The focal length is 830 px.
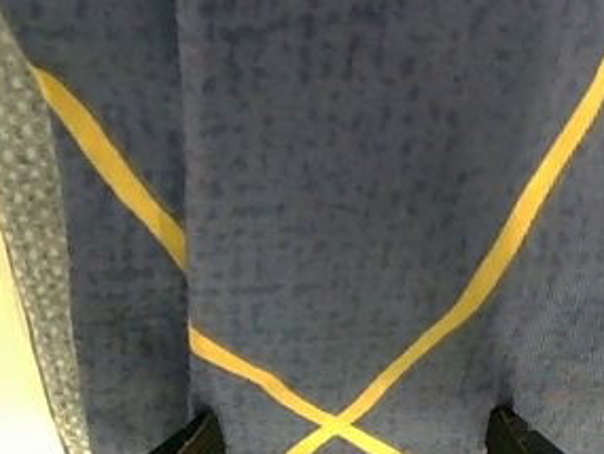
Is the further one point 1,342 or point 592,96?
point 1,342

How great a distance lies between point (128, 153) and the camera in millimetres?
115

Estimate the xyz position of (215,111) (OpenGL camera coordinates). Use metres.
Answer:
(-0.011, 0.015, -0.109)

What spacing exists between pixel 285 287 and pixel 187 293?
0.015 metres

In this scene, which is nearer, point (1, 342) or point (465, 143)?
point (465, 143)

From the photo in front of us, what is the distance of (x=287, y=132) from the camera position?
11.0cm

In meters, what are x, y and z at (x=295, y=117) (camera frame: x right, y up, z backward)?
(-0.001, 0.014, -0.109)

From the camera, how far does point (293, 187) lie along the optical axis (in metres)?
0.114

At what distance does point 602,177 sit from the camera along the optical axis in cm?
11.4

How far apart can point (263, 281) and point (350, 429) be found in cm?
3.4

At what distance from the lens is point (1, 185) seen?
119 millimetres

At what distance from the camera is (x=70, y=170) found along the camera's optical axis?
4.57 inches

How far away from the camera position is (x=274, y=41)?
0.341 ft

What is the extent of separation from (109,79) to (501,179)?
54 millimetres

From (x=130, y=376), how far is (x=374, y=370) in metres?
0.040

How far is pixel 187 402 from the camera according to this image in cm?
13.7

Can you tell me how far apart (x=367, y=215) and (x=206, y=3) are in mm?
35

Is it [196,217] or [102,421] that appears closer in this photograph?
[196,217]

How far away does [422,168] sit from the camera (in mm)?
113

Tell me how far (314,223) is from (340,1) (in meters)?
0.031

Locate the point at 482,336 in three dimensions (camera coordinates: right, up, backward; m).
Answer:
(0.028, -0.017, -0.128)
